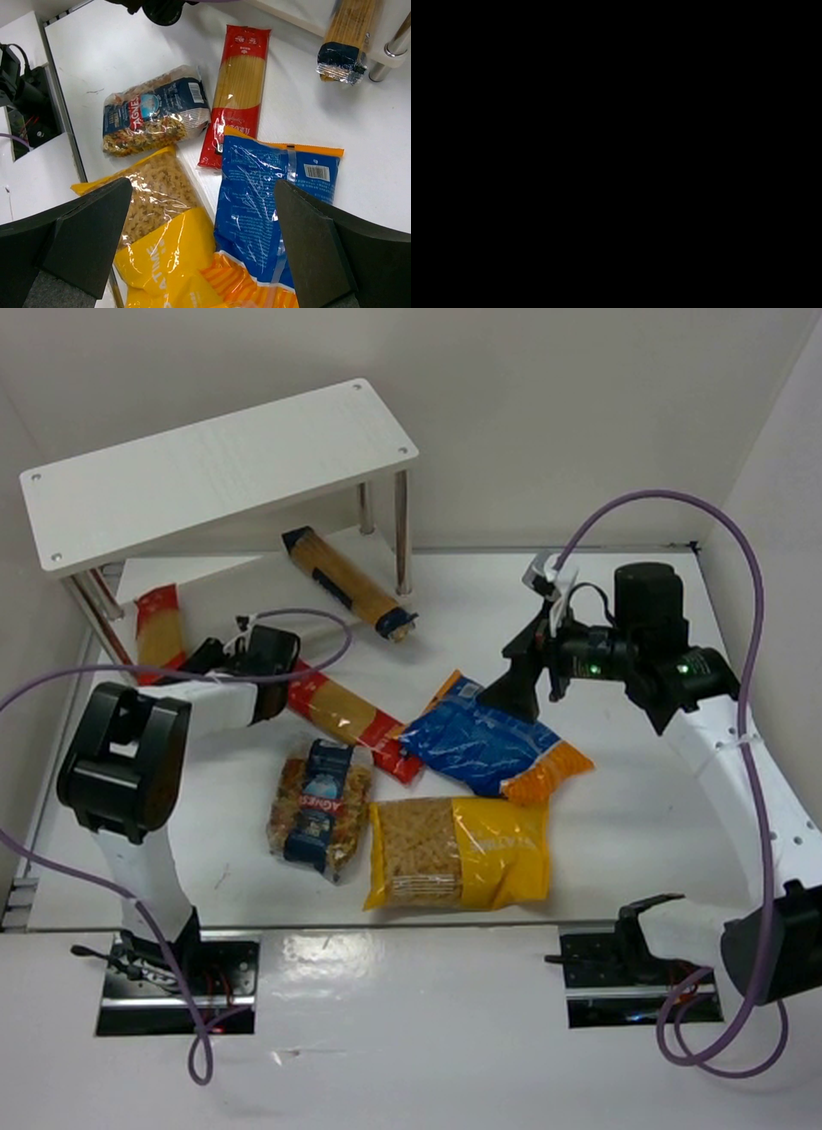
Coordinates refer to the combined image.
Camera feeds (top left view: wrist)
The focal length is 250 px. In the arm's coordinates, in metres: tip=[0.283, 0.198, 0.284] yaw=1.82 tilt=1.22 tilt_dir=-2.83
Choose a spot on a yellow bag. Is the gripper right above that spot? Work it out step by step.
Yellow bag: pixel (168, 251)
Where the gripper would land: (234, 218)
Gap right in the image ≈ -0.095 m
Gap up in the image ≈ -0.045 m
Image right, in the arm's axes = (cos(yaw), sin(yaw)) = (cos(1.82), sin(1.82)) = (-0.247, 0.969)
Image up, in the arm's axes = (-sin(yaw), cos(yaw)) = (-0.969, -0.247)
Move = gap right × image right + gap up × image up = -0.095 × (-0.247, 0.969) + (-0.045) × (-0.969, -0.247) = (0.067, -0.081) m
New position = tip + move = (0.283, 0.198) + (0.067, -0.081) = (0.350, 0.117) m
Distance to move = √(0.067² + (-0.081)²) = 0.105 m
Lined up (within 0.02 m)? 0.105 ≥ 0.02, so no
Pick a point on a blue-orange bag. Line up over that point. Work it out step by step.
Blue-orange bag: pixel (257, 199)
Where the gripper would land: (234, 218)
Gap right in the image ≈ 0.033 m
Gap up in the image ≈ 0.025 m
Image right, in the arm's axes = (cos(yaw), sin(yaw)) = (cos(1.82), sin(1.82)) = (-0.247, 0.969)
Image up, in the arm's axes = (-sin(yaw), cos(yaw)) = (-0.969, -0.247)
Move = gap right × image right + gap up × image up = 0.033 × (-0.247, 0.969) + 0.025 × (-0.969, -0.247) = (-0.032, 0.026) m
New position = tip + move = (0.283, 0.198) + (-0.032, 0.026) = (0.251, 0.224) m
Distance to move = √((-0.032)² + 0.026²) = 0.041 m
Lined up before moving (within 0.02 m)? 0.041 ≥ 0.02, so no
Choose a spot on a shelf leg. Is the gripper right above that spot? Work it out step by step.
Shelf leg: pixel (393, 50)
Where the gripper would land: (234, 218)
Gap right in the image ≈ 0.239 m
Gap up in the image ≈ 0.227 m
Image right, in the arm's axes = (cos(yaw), sin(yaw)) = (cos(1.82), sin(1.82)) = (-0.247, 0.969)
Image up, in the arm's axes = (-sin(yaw), cos(yaw)) = (-0.969, -0.247)
Move = gap right × image right + gap up × image up = 0.239 × (-0.247, 0.969) + 0.227 × (-0.969, -0.247) = (-0.279, 0.176) m
New position = tip + move = (0.283, 0.198) + (-0.279, 0.176) = (0.004, 0.374) m
Distance to move = √((-0.279)² + 0.176²) = 0.330 m
Lined up (within 0.02 m)? 0.330 ≥ 0.02, so no
